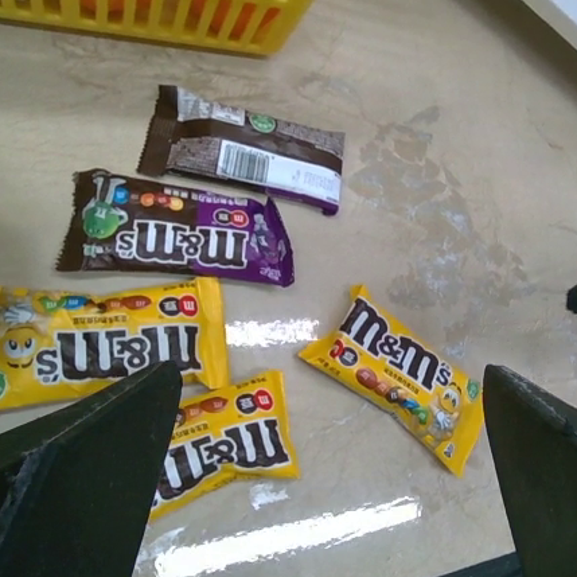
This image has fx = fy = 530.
Someone sees this photo directly on a screen. Which half, left or right, should they look at to find the purple packet at (132, 225)? left
To tow the yellow packet at (31, 346) farther from the purple packet at (132, 225), which way should the robot drag it, left or right? left
Of the right or left border of the picture, which does the yellow packet at (31, 346) sit nearer to? left
In a coordinate system for this image where y increases upward, would the purple packet at (132, 225) get a lower y value than the yellow packet at (31, 346)? no
